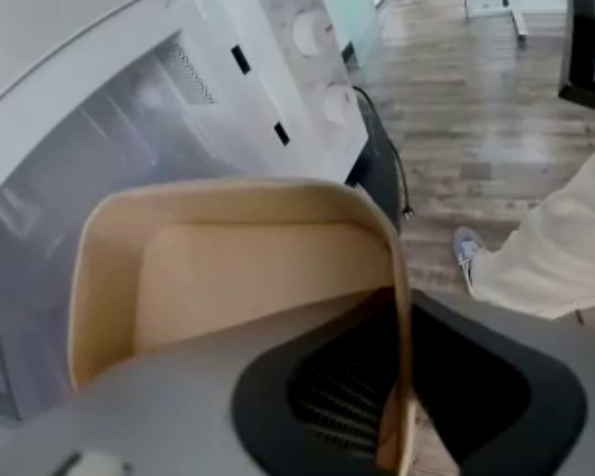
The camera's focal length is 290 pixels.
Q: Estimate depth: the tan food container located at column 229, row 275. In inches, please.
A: Roughly 6 in.
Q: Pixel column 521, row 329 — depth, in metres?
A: Roughly 0.07 m.
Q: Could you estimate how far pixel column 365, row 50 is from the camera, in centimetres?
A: Roughly 190 cm.
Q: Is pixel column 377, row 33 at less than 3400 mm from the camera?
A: Yes.
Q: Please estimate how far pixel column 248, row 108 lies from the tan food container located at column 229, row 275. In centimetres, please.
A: Roughly 13 cm.
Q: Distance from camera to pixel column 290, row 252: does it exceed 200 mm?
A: No.
